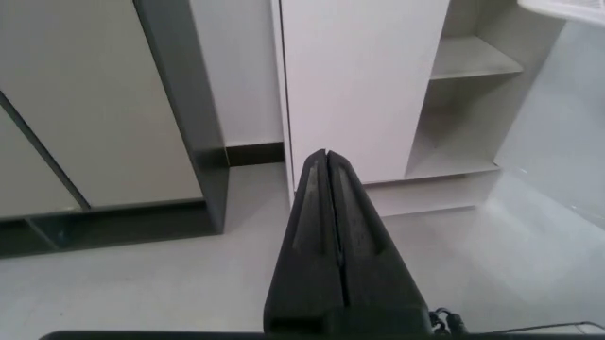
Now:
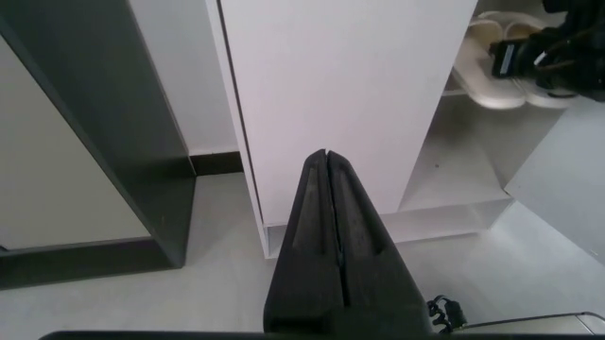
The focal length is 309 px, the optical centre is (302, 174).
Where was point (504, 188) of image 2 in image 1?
[493, 160]
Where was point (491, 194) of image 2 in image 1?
[482, 165]
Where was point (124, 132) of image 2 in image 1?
[188, 112]
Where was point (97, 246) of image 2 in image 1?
[158, 210]
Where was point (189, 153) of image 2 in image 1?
[225, 145]
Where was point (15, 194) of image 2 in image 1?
[109, 156]
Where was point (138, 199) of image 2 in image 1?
[197, 165]
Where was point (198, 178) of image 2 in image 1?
[230, 168]
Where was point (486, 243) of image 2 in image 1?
[484, 216]
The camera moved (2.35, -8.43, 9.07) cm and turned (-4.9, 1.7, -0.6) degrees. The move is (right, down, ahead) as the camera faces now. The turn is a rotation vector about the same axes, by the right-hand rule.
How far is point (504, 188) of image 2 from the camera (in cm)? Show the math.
Match in image 1: (493, 160)
Lens distortion: small
Without the rotation = (493, 160) rotated by (4.9, -1.7, 0.6) degrees = (482, 136)
Disparity in y = 136 - 188 = -52 px
Pixels from centre = 136 - 174 = -38 px
Depth = (focal length * move down - pixels from centre * move ahead) / disparity = (309 * (-8.43) - (-38) * 9.07) / (-52) = (-2604.87 - (-344.66)) / (-52) = -2260.21 / (-52) = 43.5 cm
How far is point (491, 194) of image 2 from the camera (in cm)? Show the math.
Match in image 1: (482, 165)
Lens distortion: small
Without the rotation = (482, 165) rotated by (4.9, -1.7, 0.6) degrees = (471, 141)
Disparity in y = 141 - 194 = -53 px
Pixels from centre = 141 - 174 = -33 px
Depth = (focal length * move down - pixels from centre * move ahead) / disparity = (309 * (-8.43) - (-33) * 9.07) / (-53) = (-2604.87 - (-299.31)) / (-53) = -2305.56 / (-53) = 43.5 cm
